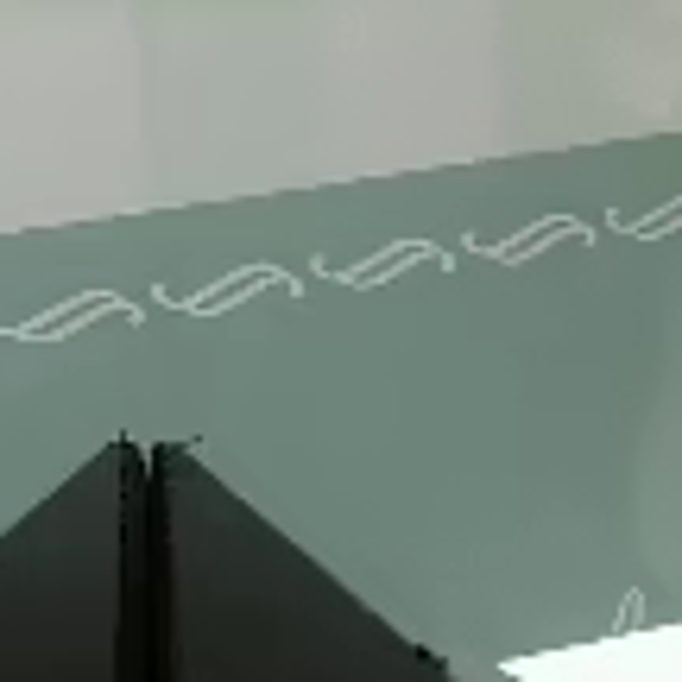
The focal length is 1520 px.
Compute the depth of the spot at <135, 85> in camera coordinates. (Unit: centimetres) about 29.0 centimeters
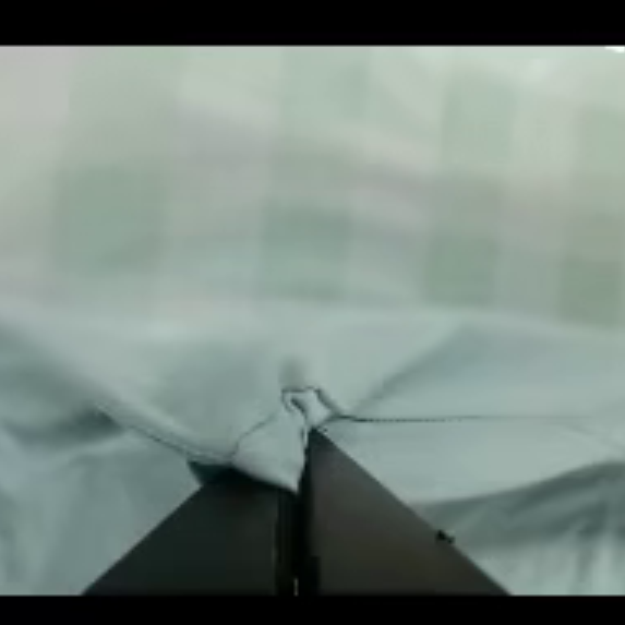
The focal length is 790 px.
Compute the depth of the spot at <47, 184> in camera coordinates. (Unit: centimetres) about 26.1 centimeters
